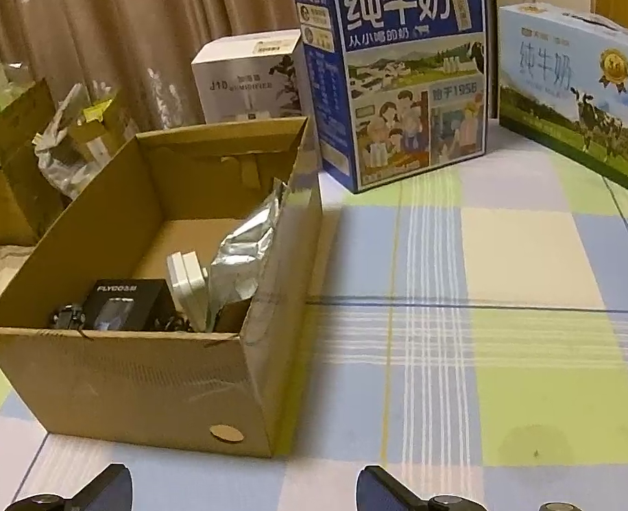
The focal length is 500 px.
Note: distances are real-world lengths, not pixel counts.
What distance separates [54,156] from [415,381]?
1155mm

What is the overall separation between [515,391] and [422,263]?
0.18m

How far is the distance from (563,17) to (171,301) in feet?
2.17

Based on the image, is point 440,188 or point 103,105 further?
point 103,105

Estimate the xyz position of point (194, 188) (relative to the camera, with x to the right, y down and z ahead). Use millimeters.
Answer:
(-144, -85, 615)

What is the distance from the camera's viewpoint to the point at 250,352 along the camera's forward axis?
0.30 meters

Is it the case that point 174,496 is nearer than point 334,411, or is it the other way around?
point 174,496

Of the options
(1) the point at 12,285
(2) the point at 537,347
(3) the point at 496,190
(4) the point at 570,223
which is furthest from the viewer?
(3) the point at 496,190

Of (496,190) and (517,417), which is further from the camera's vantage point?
(496,190)

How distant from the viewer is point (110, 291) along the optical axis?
471mm

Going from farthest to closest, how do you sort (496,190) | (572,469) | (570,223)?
(496,190), (570,223), (572,469)

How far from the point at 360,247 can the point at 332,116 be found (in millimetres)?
173

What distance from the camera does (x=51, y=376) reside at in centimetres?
33.3

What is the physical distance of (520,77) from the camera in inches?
28.08

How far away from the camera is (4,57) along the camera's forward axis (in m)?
1.69

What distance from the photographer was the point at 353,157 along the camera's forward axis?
624mm

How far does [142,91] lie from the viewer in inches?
69.02

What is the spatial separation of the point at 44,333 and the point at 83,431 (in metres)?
0.12

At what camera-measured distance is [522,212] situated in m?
0.59

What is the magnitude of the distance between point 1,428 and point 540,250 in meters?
0.59

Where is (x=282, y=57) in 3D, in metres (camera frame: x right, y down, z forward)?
(-0.032, -0.245, 0.599)

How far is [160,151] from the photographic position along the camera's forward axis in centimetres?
58.7

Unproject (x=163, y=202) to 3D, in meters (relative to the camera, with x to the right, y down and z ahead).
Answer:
(-0.189, -0.071, 0.635)
